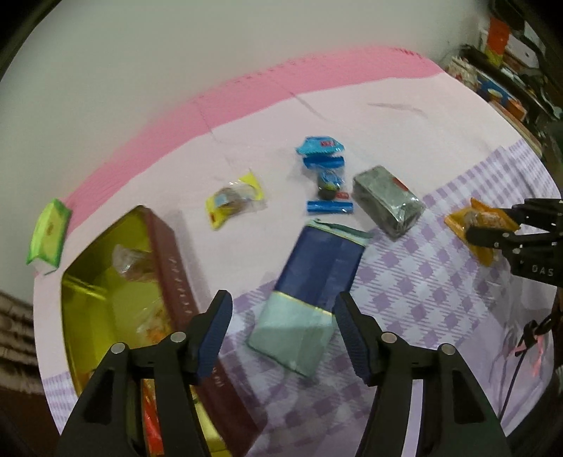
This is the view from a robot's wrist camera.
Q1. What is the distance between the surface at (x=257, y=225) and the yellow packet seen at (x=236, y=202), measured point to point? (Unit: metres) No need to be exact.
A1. 0.03

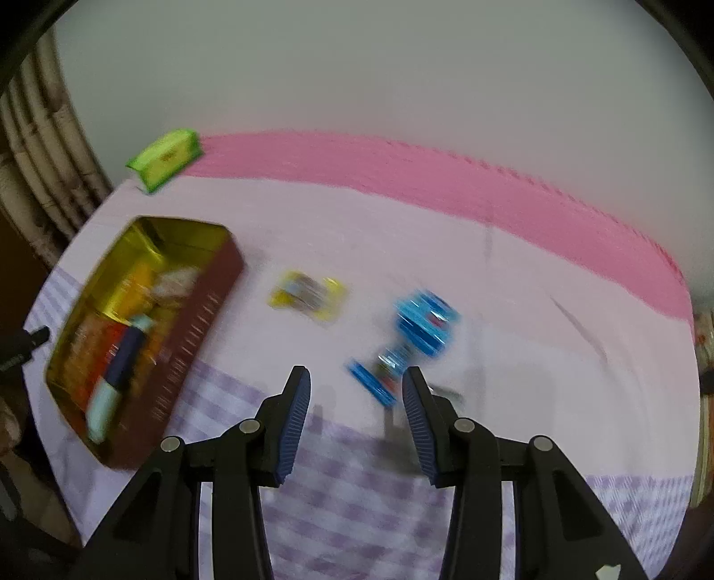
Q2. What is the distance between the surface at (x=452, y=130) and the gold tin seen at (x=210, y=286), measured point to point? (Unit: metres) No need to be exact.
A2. 0.40

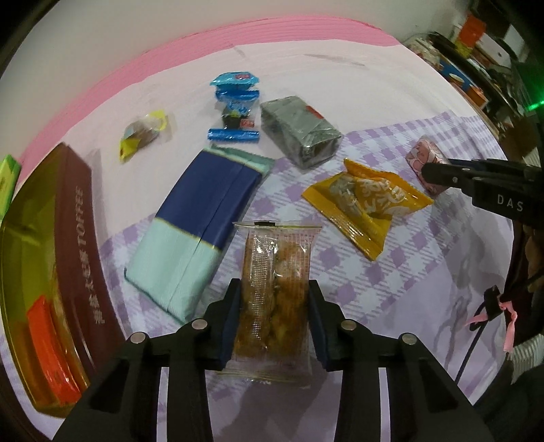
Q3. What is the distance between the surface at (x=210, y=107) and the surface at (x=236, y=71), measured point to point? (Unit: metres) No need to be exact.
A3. 0.08

